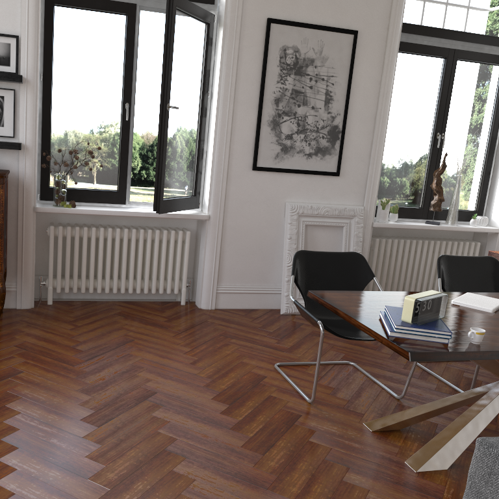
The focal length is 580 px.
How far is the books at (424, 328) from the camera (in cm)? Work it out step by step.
Edge pixels: (388, 319), (448, 327)
Actual span ≈ 29.4 cm
Apparent span = √((448 − 388)² + (327 − 319)²) = 61 px
Depth = focal length × actual span ÷ apparent span = 580 × 29.4 ÷ 61 = 279.5 cm
